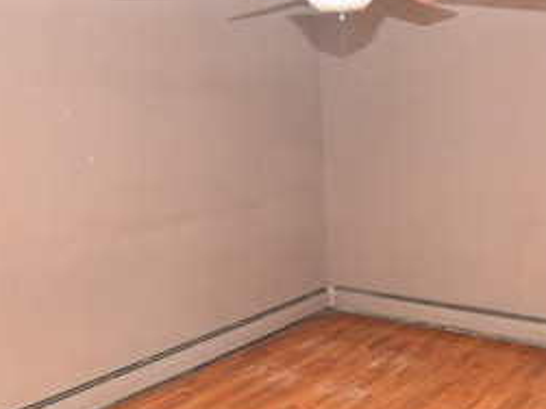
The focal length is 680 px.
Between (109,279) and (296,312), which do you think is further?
(296,312)

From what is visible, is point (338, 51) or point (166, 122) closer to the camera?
point (166, 122)

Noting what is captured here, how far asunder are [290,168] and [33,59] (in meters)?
1.92

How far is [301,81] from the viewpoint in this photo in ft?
16.4

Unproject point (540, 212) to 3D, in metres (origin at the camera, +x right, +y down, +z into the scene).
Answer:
(1.74, 0.04, 4.21)

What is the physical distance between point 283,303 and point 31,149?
2108mm

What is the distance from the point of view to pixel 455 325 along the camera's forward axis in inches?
186

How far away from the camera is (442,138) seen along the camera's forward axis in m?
4.60

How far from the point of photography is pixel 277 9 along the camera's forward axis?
4704mm

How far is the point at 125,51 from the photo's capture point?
389 cm

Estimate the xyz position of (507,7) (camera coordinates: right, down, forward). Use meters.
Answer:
(1.47, -1.23, 4.16)

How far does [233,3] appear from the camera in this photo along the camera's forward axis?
4422 mm

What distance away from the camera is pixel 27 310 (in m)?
3.56

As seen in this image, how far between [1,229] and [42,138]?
477mm

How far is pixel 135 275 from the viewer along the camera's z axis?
4012 mm

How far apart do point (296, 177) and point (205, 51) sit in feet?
3.79

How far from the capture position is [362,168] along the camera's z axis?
5.06m

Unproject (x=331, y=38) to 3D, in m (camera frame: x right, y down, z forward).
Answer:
(0.45, -1.19, 5.05)

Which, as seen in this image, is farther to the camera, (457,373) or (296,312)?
(296,312)

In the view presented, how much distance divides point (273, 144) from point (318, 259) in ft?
3.36

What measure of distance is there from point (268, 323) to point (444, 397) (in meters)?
1.55
